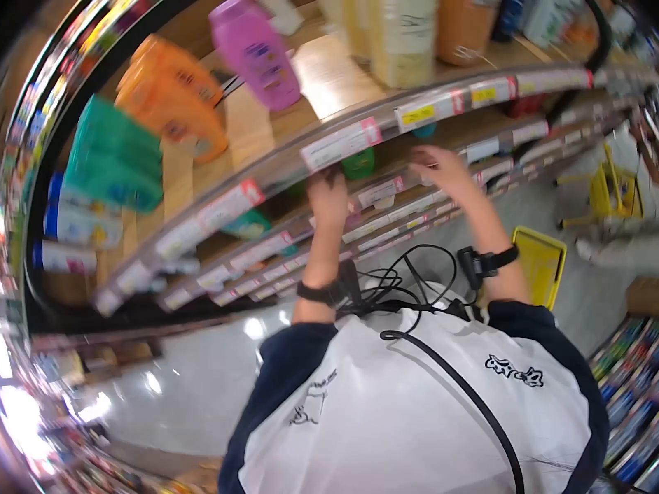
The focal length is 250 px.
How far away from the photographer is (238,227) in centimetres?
42.4

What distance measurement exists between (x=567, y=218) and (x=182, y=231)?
1891 millimetres

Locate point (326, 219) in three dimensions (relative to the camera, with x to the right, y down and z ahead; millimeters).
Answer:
(-5, -41, 376)

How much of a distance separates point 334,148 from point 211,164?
0.17 m

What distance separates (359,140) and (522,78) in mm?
285

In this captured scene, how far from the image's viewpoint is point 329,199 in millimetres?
371

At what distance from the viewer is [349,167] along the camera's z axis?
436mm

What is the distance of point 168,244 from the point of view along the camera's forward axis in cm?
31.7

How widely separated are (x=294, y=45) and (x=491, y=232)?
41.3 cm

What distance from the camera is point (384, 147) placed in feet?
1.46

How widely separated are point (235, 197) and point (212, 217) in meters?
0.05

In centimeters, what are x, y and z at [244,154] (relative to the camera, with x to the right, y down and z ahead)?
(-10.8, -11.7, 29.2)

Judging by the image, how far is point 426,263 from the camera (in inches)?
50.51

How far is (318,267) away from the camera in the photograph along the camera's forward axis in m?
0.38

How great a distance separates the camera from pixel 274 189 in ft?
1.01

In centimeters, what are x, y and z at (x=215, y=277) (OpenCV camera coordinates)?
(-26.7, 6.9, 54.6)

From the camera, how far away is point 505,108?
0.43m
